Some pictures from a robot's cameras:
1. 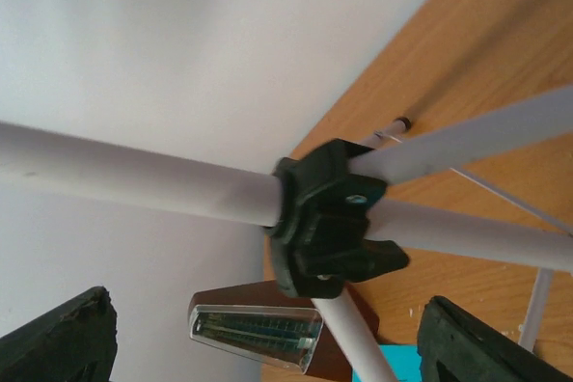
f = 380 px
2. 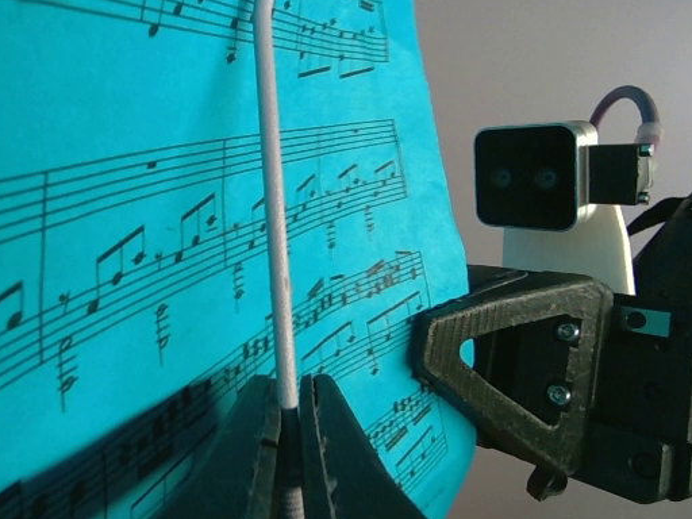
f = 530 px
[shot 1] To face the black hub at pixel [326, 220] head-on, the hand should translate 1.8 centimeters to the right and 0.5 centimeters up.
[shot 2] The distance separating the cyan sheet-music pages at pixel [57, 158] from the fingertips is 6.1 centimeters.
